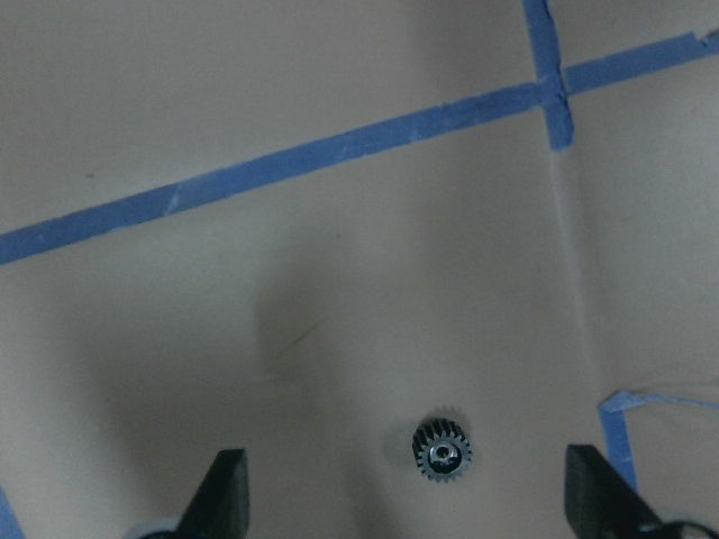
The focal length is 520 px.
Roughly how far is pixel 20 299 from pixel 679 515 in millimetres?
280

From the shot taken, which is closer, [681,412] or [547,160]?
[547,160]

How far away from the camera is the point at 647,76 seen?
0.187m

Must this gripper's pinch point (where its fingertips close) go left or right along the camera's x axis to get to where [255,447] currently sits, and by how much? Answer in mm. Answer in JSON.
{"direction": "left", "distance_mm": 54}

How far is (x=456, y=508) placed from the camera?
216mm

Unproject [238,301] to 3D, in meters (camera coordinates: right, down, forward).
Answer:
(-0.045, 0.011, 0.191)

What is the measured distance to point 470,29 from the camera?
0.179 m

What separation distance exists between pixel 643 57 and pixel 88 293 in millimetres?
216

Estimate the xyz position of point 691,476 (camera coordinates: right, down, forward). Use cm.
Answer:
(14.0, 8.8, 22.1)

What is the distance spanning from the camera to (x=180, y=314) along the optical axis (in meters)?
0.191

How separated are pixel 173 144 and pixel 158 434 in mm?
109

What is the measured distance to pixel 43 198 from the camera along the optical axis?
179 millimetres

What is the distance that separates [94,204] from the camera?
0.181 m

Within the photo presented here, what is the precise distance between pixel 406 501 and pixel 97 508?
12.2cm

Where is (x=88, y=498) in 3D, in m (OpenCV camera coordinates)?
(-0.107, 0.088, 0.203)

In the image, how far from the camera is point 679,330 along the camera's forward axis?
0.680ft

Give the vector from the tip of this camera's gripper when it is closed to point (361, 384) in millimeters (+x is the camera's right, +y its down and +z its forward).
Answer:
(-13, -14, 41)

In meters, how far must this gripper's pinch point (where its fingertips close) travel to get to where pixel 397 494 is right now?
0.062

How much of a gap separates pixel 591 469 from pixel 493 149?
11.0 centimetres

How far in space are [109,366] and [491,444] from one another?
0.495ft

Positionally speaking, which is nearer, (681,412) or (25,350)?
(25,350)

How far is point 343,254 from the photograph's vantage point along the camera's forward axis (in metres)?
0.191

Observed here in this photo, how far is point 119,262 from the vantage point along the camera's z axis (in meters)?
0.186

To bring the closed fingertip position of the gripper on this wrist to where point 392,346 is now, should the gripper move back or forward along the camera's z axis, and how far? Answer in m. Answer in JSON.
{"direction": "forward", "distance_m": 0.039}
